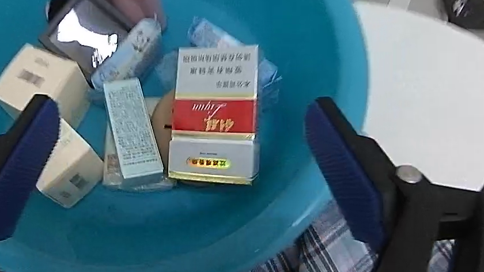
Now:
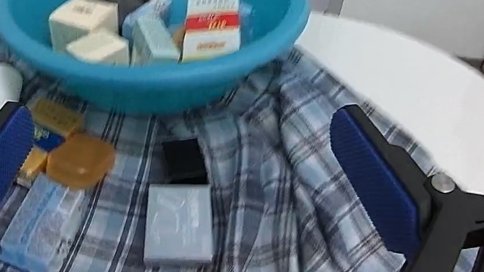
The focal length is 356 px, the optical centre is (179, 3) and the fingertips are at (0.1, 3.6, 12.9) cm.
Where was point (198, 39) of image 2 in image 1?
[190, 146]
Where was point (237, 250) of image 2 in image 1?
out of view
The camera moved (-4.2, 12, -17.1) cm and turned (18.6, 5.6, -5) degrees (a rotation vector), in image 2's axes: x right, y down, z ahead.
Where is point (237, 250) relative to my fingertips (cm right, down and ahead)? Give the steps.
Match in image 1: out of view, so can't triangulate
Estimated depth ≈ 18.6 cm
Right of the camera ≈ 3.7 cm
Down from the camera ≈ 15.9 cm
From the fingertips = (right, down, depth) − fingertips = (3.7, 15.9, 18.6) − (0.1, 3.6, 12.9) = (3.6, 12.3, 5.7) cm
Would the fingertips close on that exact spot? no
